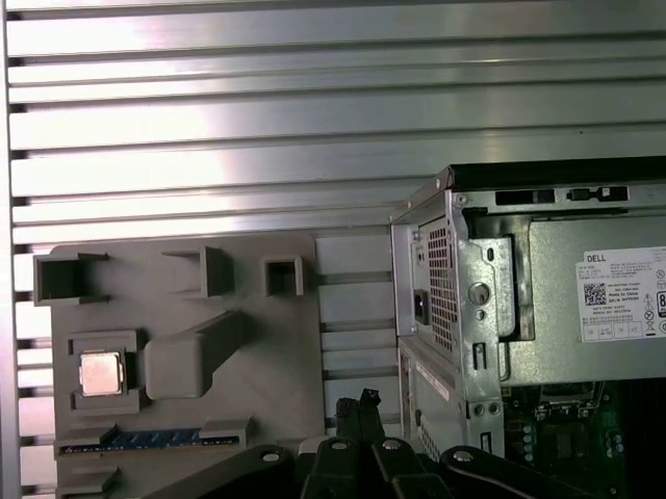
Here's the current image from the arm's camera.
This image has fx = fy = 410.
> How far is the long raised block at (193, 359) from where the picture was taken?
1. 9.7 cm 2. 40.9 cm 3. 20.0 cm 4. 83.9 cm
3
> Which of the cpu at (100, 372) and the spot at (190, 358) is the camera farther from?
1. the spot at (190, 358) 2. the cpu at (100, 372)
2
> In this picture, how far from the camera is the spot at (120, 331)?
1. 32.8 cm 2. 72.0 cm
1
> How far is the spot at (23, 264) away from the long raised block at (193, 359)?
1. 24.5 cm 2. 7.7 cm 3. 43.6 cm 4. 13.8 cm
1
> Estimate how far from the lens the spot at (578, 377) is.
1. 40.9 cm 2. 19.1 cm
2
> Estimate the distance between the camera and the spot at (567, 364).
1. 19.0 cm 2. 11.1 cm 3. 3.7 cm 4. 6.4 cm
1
